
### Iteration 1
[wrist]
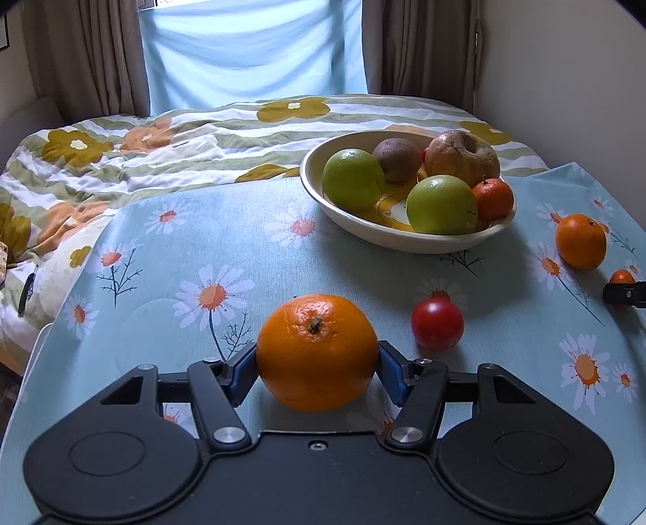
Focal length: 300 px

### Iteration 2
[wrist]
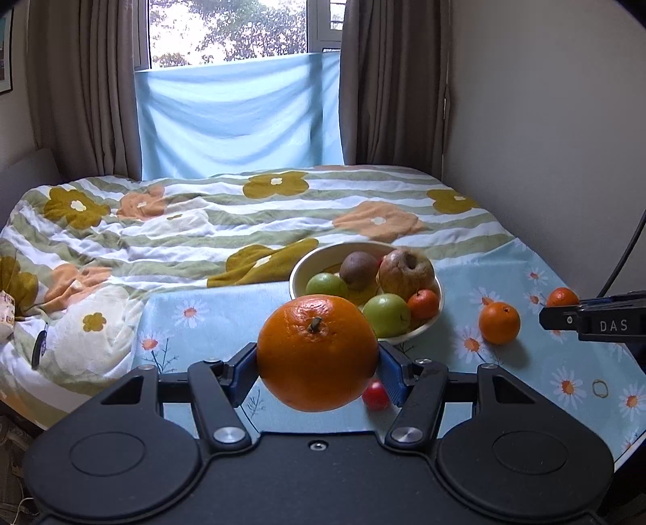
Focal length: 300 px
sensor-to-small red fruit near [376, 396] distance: 0.273 m
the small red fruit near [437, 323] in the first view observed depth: 0.161 m
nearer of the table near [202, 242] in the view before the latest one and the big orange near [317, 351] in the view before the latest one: the big orange
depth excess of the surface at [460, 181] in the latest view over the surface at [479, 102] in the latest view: 0.315 m
